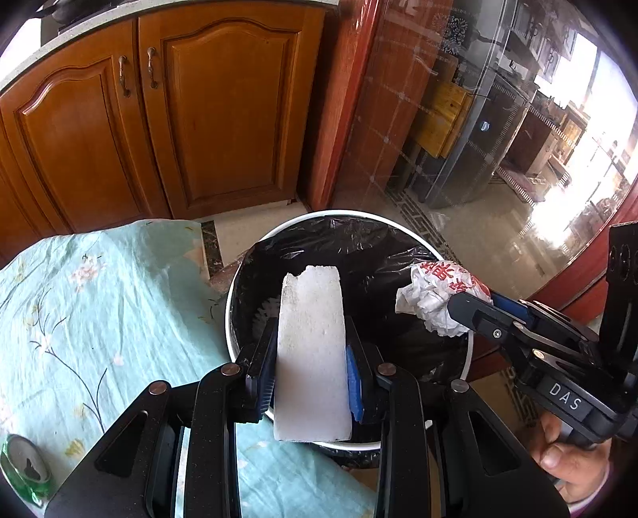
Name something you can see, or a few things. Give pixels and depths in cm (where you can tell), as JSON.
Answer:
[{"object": "trash bin", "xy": [403, 233], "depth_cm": 22.5}, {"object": "pale green flowered cloth", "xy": [100, 319], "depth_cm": 16.1}, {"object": "crushed green can", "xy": [24, 474]}, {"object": "white foam block", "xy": [311, 355], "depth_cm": 8.7}]

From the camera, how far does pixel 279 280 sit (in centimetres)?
21.1

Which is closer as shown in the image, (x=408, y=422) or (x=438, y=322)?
(x=408, y=422)

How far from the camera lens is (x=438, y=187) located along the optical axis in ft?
1.269

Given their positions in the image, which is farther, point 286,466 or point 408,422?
point 286,466

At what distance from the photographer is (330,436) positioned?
0.079 m

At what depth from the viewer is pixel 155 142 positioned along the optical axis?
1.661 feet

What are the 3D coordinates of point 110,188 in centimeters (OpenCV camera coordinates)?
(-57.2, -21.5, 52.5)

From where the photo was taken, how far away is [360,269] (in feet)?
0.790

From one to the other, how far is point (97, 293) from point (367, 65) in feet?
2.122

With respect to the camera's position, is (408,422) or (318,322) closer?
(408,422)

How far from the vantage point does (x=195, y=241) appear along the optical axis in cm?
27.7

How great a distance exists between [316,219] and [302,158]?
0.728 m

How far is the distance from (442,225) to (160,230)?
44.9cm

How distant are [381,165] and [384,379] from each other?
20.96 inches

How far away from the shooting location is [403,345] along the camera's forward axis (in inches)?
9.91

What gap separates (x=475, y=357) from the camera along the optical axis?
35.2 cm

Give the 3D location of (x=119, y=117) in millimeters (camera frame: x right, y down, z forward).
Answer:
(-463, -356, 394)
